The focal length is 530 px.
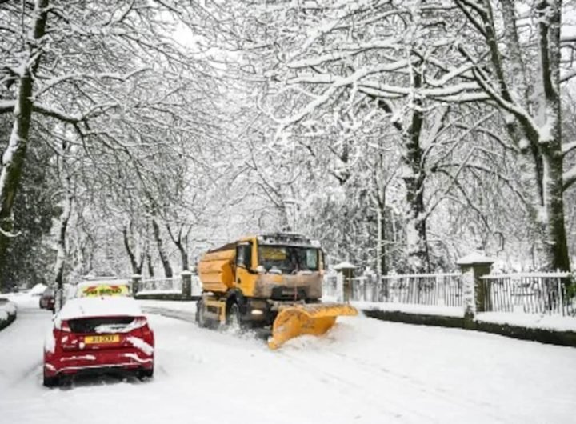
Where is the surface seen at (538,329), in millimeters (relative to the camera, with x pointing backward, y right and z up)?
(-10875, 5179, -2428)

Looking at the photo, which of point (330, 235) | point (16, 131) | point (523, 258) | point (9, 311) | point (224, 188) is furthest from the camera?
point (523, 258)

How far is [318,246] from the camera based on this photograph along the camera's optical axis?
14.2 metres

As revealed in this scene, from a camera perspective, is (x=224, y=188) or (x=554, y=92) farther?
(x=224, y=188)

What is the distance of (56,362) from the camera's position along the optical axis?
7742 mm

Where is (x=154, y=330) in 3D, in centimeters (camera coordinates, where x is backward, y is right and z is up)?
(-1510, -383, -342)

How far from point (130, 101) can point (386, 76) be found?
888 cm

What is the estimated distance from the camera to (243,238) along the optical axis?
14227 mm

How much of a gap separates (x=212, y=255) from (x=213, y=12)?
7257 millimetres

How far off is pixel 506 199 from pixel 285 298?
11.6 m

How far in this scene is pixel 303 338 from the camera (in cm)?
1170

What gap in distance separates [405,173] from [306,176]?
6.60 m

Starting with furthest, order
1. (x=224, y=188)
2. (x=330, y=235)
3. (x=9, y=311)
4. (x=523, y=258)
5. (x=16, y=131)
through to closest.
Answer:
1. (x=523, y=258)
2. (x=224, y=188)
3. (x=330, y=235)
4. (x=9, y=311)
5. (x=16, y=131)

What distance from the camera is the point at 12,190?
12.5m

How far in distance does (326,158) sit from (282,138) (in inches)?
405

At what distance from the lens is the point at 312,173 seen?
21.9 meters

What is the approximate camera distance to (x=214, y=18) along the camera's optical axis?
42.4 feet

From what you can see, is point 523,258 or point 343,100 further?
point 523,258

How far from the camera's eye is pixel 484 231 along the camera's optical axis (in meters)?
19.7

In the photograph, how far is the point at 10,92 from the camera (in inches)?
606

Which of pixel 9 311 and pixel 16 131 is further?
pixel 9 311

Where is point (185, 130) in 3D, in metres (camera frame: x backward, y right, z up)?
(-13.87, -2.72, 2.14)

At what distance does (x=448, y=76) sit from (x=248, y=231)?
21571 millimetres
